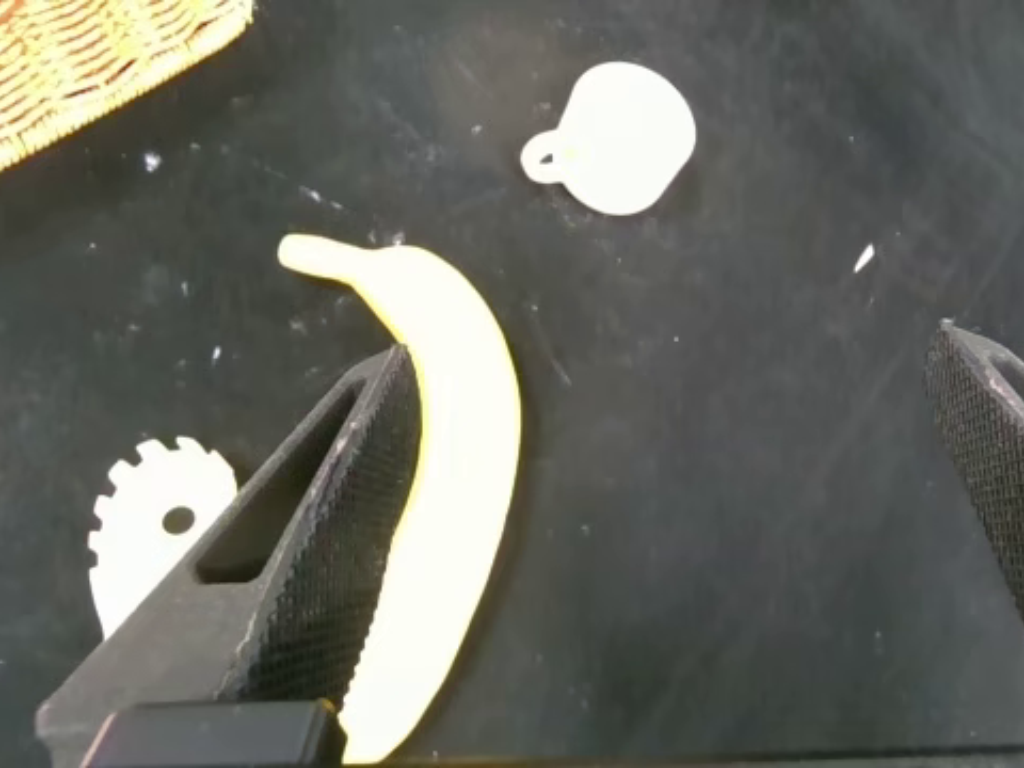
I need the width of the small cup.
5.5cm
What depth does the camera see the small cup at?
28.1cm
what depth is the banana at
24.6cm
